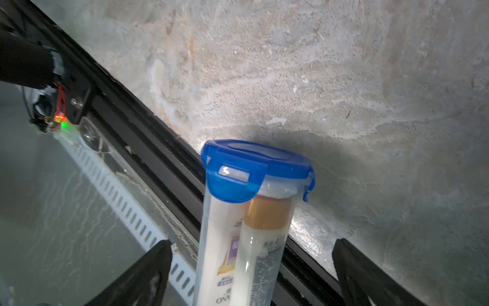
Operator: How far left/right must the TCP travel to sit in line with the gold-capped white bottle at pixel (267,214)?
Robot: From here, 1.1 centimeters to the right.
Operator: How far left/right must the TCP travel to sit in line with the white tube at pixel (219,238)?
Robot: From here, 2.0 centimeters to the left.
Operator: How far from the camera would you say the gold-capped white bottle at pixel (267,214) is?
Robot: That's 10.9 centimeters.
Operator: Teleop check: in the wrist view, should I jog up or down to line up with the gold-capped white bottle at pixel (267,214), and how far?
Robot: A correction of 0.5 centimeters up.
